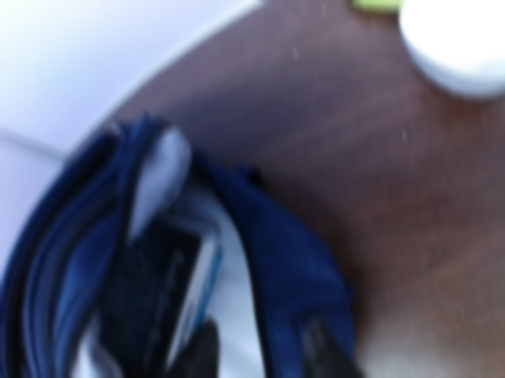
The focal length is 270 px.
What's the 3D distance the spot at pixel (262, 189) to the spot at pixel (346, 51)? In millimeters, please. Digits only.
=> 186
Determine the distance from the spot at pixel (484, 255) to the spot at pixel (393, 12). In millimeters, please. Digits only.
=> 279
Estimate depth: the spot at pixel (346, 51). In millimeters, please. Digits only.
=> 268
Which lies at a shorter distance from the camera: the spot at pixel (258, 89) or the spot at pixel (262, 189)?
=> spot at pixel (262, 189)
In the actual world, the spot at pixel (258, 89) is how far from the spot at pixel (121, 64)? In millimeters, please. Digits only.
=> 362
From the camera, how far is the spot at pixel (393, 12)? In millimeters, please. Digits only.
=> 245
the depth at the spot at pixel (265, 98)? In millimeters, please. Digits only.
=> 311
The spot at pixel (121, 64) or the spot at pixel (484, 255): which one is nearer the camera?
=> spot at pixel (484, 255)
